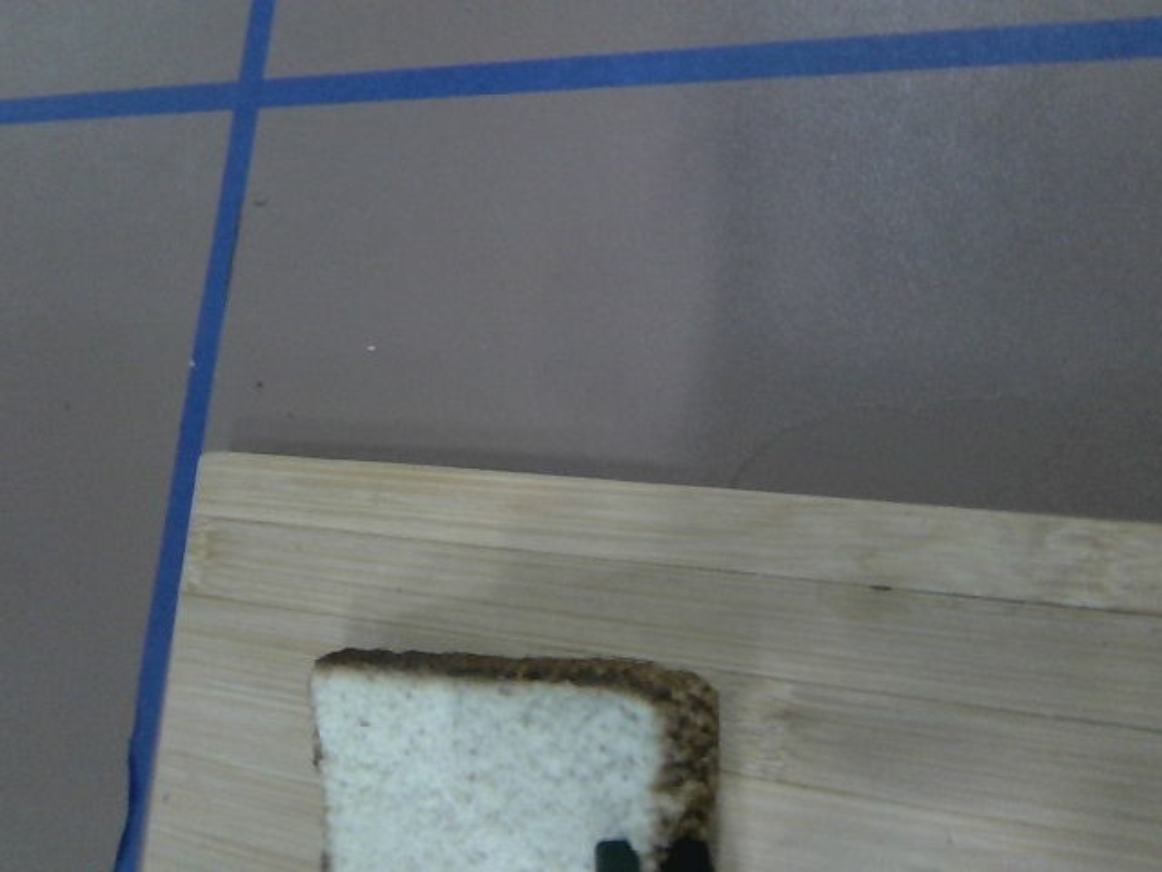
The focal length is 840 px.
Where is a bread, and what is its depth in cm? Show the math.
Pixel: (462, 762)
Endpoints: (316, 760), (716, 760)
Apparent size = 716 − 316 = 400 px
Actual size ≈ 8.6 cm
Depth = focal length × actual size / apparent size = 840 × 8.6 / 400 = 18.1 cm
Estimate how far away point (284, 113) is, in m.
0.284
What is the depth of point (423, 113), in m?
0.267
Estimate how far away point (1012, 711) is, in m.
0.179
